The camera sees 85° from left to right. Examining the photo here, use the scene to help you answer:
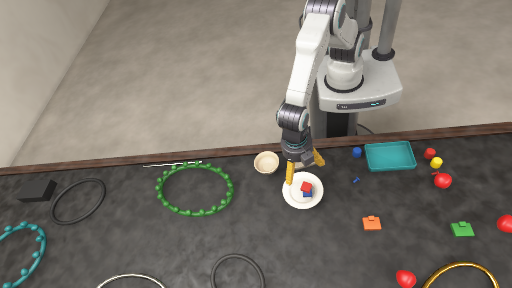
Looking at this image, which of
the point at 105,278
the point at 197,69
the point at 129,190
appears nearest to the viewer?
the point at 105,278

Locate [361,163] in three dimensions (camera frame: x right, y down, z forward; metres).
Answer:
(0.403, 0.075, 1.078)

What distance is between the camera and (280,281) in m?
0.901

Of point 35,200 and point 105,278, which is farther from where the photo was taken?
point 35,200

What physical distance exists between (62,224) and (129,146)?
1323mm

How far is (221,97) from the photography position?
2.546m

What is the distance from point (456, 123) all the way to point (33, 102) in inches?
148.16

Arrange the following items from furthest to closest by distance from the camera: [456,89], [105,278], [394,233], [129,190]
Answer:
[456,89] → [129,190] → [105,278] → [394,233]

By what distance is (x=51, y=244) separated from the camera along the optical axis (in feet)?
3.755

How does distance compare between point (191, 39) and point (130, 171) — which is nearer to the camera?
point (130, 171)

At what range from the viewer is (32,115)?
2841mm

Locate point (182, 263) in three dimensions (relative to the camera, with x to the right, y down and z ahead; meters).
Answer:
(-0.259, 0.422, 0.996)

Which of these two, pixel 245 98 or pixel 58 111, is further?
pixel 58 111

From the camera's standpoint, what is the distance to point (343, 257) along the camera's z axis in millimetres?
905

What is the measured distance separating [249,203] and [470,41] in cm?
245.1

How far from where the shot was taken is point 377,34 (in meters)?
2.614

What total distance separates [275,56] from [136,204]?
79.44 inches

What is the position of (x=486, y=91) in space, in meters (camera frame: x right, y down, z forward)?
(1.664, -0.379, 2.037)

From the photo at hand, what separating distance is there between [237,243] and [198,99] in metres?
1.825

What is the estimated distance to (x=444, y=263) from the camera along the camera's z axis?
2.762ft

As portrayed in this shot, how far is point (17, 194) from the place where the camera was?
1336 mm

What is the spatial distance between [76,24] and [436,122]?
13.301 feet

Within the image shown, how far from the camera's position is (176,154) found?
1264 mm
